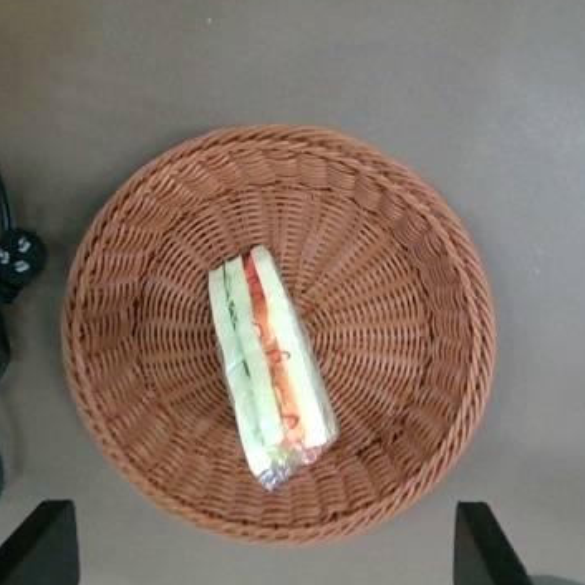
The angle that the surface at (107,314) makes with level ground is 60°.
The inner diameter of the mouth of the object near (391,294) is 0.27 m.
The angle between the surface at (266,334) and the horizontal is 37°.
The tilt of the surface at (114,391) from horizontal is 60°.
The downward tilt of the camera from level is 78°.
